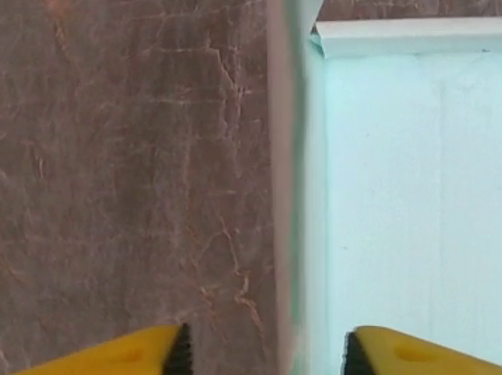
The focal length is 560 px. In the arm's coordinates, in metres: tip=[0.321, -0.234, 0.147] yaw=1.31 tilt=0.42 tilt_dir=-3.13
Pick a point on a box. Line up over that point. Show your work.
Box: at (456, 155)
Where the gripper would land: (310, 214)
Gap right in the image ~ 0.057 m
Gap up in the image ~ 0.023 m
Image right, in the arm's axes = (cos(yaw), sin(yaw)) = (cos(1.31), sin(1.31)) = (0.258, 0.966)
Image up, in the arm's axes = (-sin(yaw), cos(yaw)) = (-0.966, 0.258)
Move = gap right * image right + gap up * image up = 0.057 * (0.258, 0.966) + 0.023 * (-0.966, 0.258) = (-0.008, 0.061) m
New position = tip + move = (0.321, -0.234) + (-0.008, 0.061) = (0.313, -0.173) m
Distance to move = sqrt((-0.008)**2 + 0.061**2) = 0.062 m
Lined up before the move (within 0.02 m)? 0.062 >= 0.02, so no
